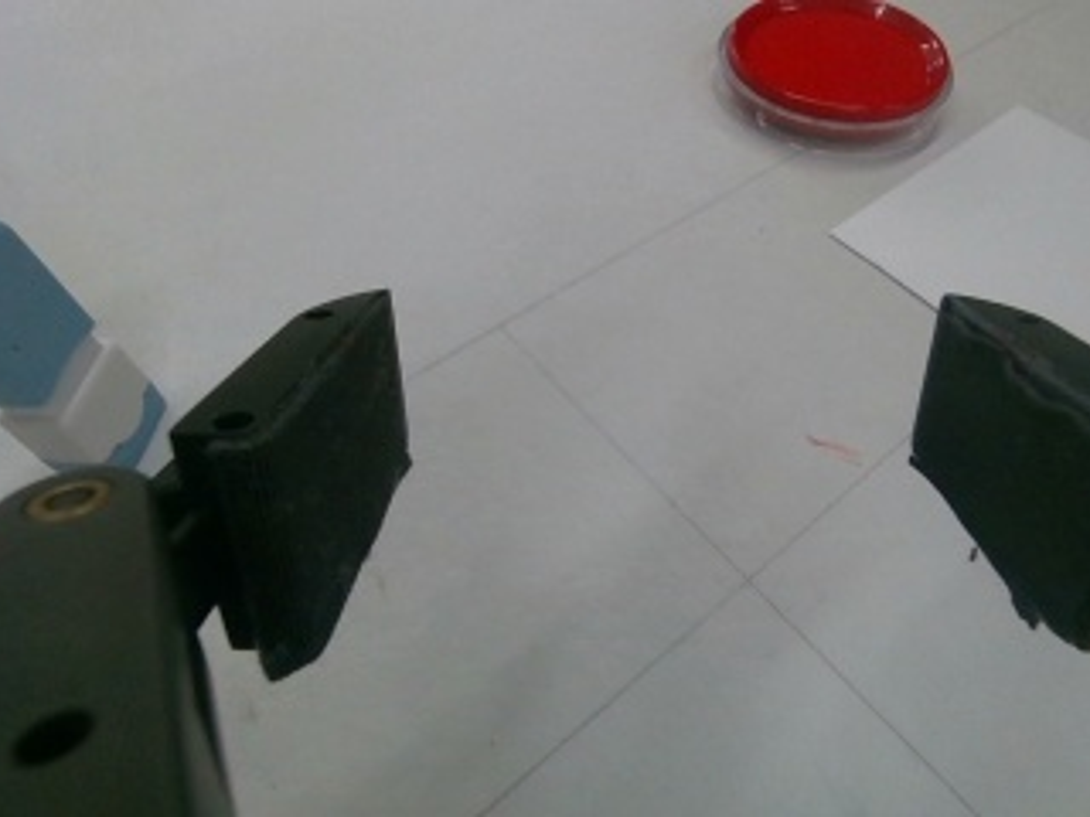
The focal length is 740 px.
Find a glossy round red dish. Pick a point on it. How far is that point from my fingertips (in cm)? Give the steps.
Where the fingertips would meet: at (646, 376), depth: about 10.8 cm
Glossy round red dish: at (836, 66), depth: about 25.0 cm
Ahead = object depth - fingertip depth = 25.0 - 10.8 = 14.2 cm
Right of the fingertips: about 7.1 cm
Down from the fingertips: about -11.2 cm
Straight-line distance = sqrt(ahead^2 + right^2 + down^2) = sqrt(14.2^2 + 7.1^2 + (-11.2)^2) = 19.4 cm
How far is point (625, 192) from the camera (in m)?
0.228
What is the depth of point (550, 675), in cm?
14.6
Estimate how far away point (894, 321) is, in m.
0.202
